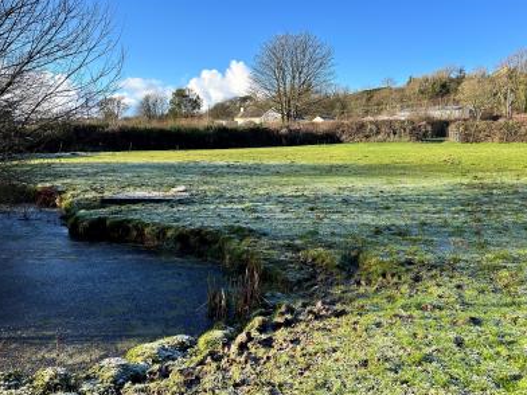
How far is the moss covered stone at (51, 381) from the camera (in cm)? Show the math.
Edge pixels: (32, 382), (73, 377)
True size ~ 35.3 cm
Size in the image = sqrt((73 - 32)**2 + (382 - 377)**2) = 41 px
Focal length ~ 500 px
Depth = focal length * true size / size in the image = 500 * 35.3 / 41 = 430.5 cm
